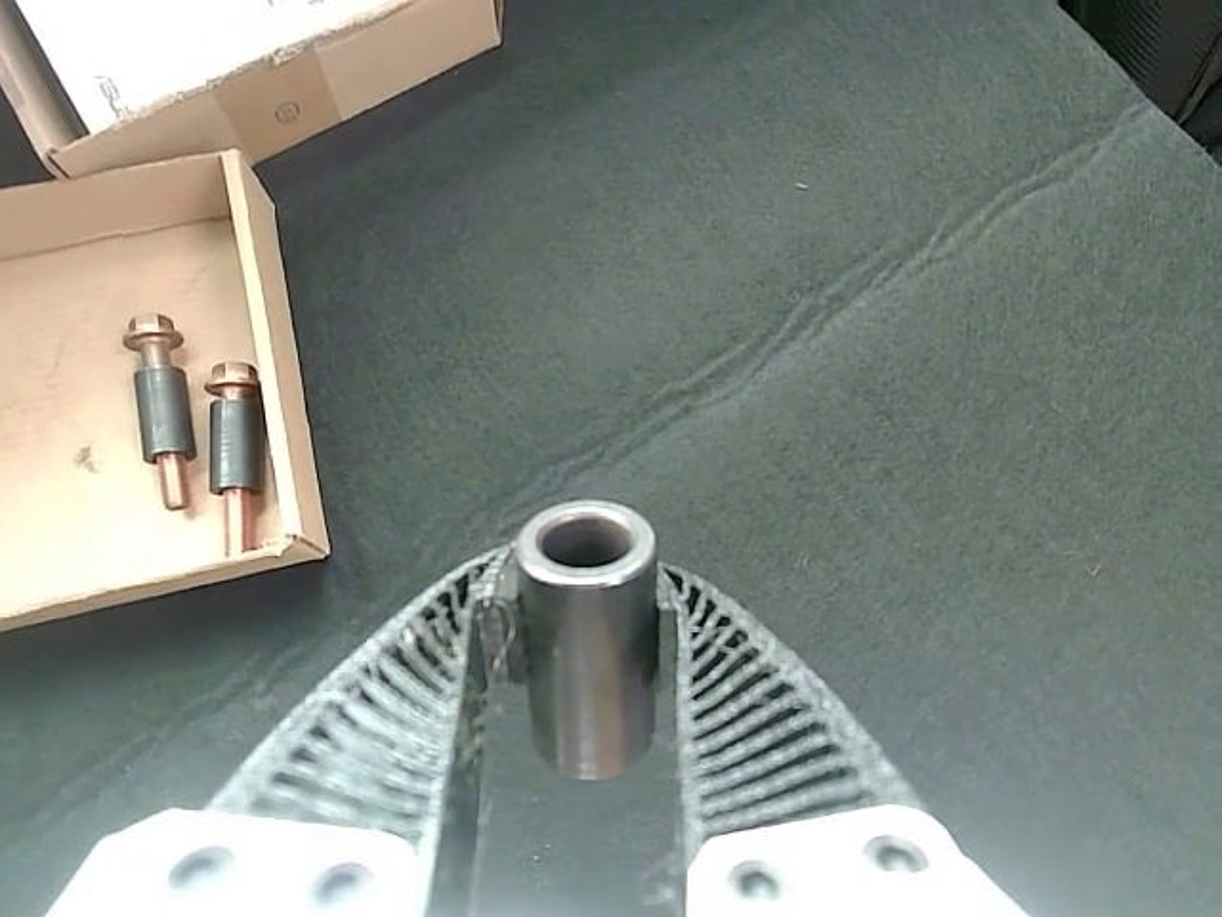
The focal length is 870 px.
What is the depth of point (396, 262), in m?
0.360
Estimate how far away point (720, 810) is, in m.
0.084
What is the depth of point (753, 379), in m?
0.347
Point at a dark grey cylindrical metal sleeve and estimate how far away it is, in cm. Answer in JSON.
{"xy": [589, 669], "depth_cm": 11.9}
